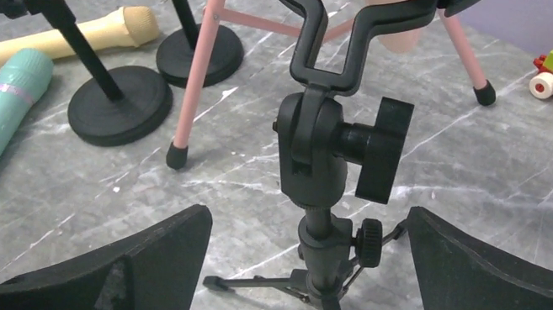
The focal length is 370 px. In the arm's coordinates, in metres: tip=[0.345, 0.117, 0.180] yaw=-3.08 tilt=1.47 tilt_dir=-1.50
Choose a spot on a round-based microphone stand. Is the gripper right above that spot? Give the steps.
Round-based microphone stand: at (176, 49)
Going straight down, the gripper lands at: (306, 216)
Error right in the image ≈ -0.182 m
Error up in the image ≈ 0.313 m
Image right, in the arm's axes = (cos(yaw), sin(yaw)) = (cos(-3.08), sin(-3.08)) = (-0.998, -0.062)
Image up, in the arm's axes = (-sin(yaw), cos(yaw)) = (0.062, -0.998)
Move = error right × image right + error up × image up = -0.182 × (-0.998, -0.062) + 0.313 × (0.062, -0.998) = (0.201, -0.301) m
Target = tip + move = (0.345, 0.117) + (0.201, -0.301) = (0.546, -0.184) m
Distance to move = √(0.201² + (-0.301)²) = 0.362 m
Lined up (within 0.02 m)? 0.362 ≥ 0.02, so no
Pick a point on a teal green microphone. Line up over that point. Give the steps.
Teal green microphone: at (23, 81)
Going straight down, the gripper lands at: (306, 216)
Error right in the image ≈ -0.337 m
Error up in the image ≈ 0.243 m
Image right, in the arm's axes = (cos(yaw), sin(yaw)) = (cos(-3.08), sin(-3.08)) = (-0.998, -0.062)
Image up, in the arm's axes = (-sin(yaw), cos(yaw)) = (0.062, -0.998)
Move = error right × image right + error up × image up = -0.337 × (-0.998, -0.062) + 0.243 × (0.062, -0.998) = (0.351, -0.222) m
Target = tip + move = (0.345, 0.117) + (0.351, -0.222) = (0.696, -0.105) m
Distance to move = √(0.351² + (-0.222)²) = 0.415 m
Lined up before moving (within 0.02 m)? 0.415 ≥ 0.02, so no
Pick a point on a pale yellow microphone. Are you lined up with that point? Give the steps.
Pale yellow microphone: at (126, 28)
Going straight down, the gripper lands at: (306, 216)
Error right in the image ≈ -0.243 m
Error up in the image ≈ 0.332 m
Image right, in the arm's axes = (cos(yaw), sin(yaw)) = (cos(-3.08), sin(-3.08)) = (-0.998, -0.062)
Image up, in the arm's axes = (-sin(yaw), cos(yaw)) = (0.062, -0.998)
Move = error right × image right + error up × image up = -0.243 × (-0.998, -0.062) + 0.332 × (0.062, -0.998) = (0.263, -0.316) m
Target = tip + move = (0.345, 0.117) + (0.263, -0.316) = (0.608, -0.199) m
Distance to move = √(0.263² + (-0.316)²) = 0.411 m
Lined up (within 0.02 m)? 0.411 ≥ 0.02, so no
